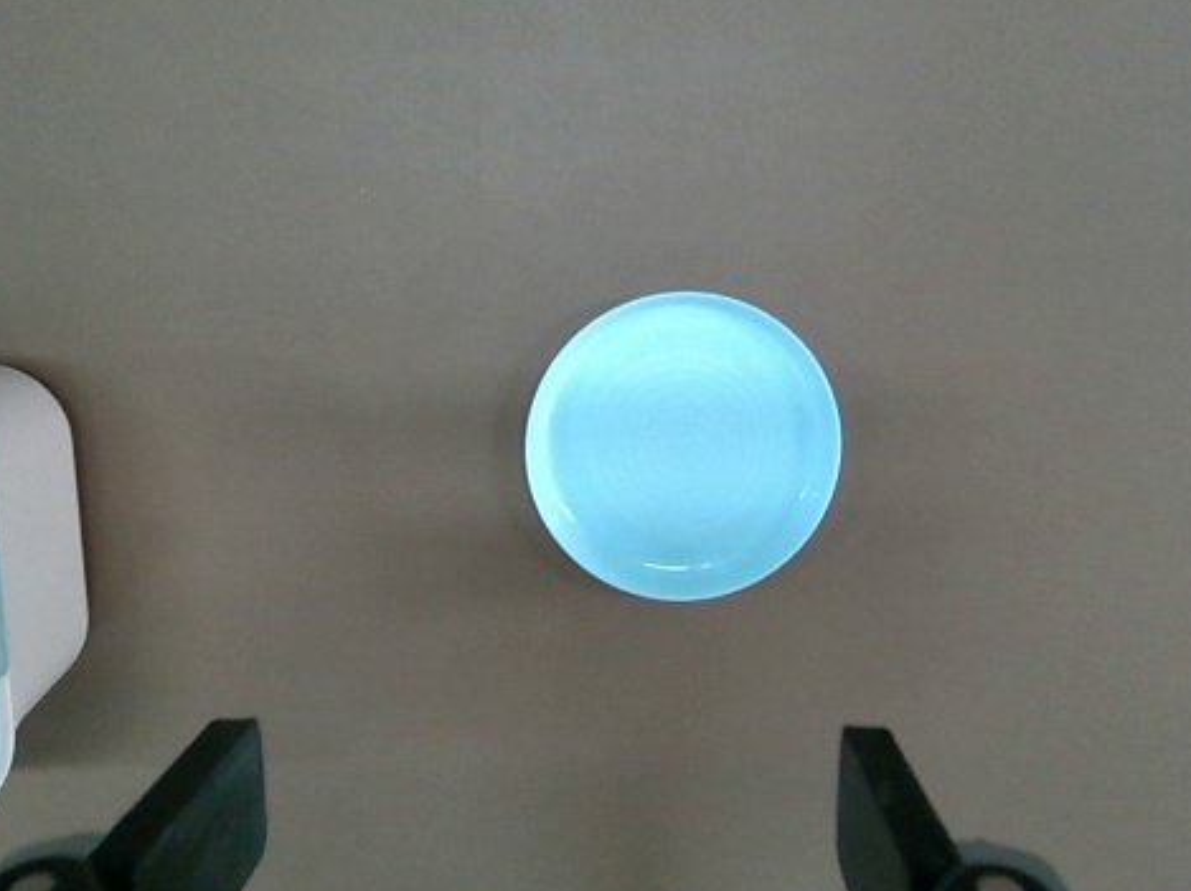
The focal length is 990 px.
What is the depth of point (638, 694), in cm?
61.4
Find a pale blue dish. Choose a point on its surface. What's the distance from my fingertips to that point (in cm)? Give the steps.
Where the fingertips would meet: at (560, 750), depth ≈ 16.4 cm
Pale blue dish: at (684, 415), depth ≈ 58.5 cm
Forward = object depth - fingertip depth = 58.5 - 16.4 = 42.1 cm
Right of the fingertips ≈ 4.6 cm
Down from the fingertips ≈ -4.6 cm
Distance = √(forward² + right² + down²) = √(42.1² + 4.6² + (-4.6)²) = 42.6 cm
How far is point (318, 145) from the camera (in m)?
0.555
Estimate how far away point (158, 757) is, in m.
0.607
